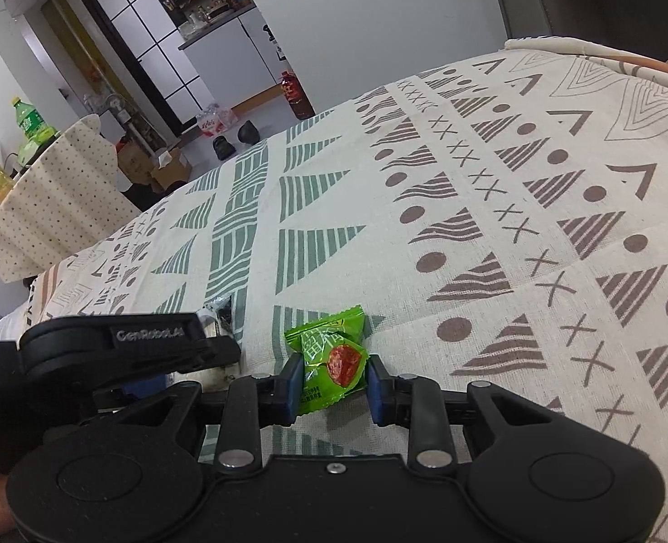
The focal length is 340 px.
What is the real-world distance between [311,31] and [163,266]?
3.963 feet

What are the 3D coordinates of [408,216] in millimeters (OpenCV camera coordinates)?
(51, -38, 227)

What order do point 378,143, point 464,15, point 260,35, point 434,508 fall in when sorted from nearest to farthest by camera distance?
point 434,508, point 378,143, point 464,15, point 260,35

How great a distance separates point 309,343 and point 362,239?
10.9 centimetres

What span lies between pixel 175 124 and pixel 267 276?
131.86 inches

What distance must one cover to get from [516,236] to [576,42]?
0.335 metres

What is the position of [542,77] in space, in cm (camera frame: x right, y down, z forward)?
(21.6, -20.3, 25.8)

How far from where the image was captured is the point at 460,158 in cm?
24.4

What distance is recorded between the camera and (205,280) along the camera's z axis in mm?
294

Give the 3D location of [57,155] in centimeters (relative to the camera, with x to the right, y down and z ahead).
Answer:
(-72.5, -30.9, 62.4)

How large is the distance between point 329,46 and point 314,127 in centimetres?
103.6

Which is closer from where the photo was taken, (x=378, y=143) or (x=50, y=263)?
(x=378, y=143)

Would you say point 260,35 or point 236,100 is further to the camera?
point 236,100

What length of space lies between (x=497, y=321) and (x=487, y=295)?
16 millimetres

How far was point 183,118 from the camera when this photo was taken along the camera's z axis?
2.822m

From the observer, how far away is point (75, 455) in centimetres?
4.4

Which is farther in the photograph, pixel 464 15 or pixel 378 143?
pixel 464 15

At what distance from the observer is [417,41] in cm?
110.8

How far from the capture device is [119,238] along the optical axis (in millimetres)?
503

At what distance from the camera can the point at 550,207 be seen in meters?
0.178

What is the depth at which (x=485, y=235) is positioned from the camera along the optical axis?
189 mm

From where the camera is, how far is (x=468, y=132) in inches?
10.26

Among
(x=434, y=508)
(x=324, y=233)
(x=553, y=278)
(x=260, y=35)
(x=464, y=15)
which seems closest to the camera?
(x=434, y=508)
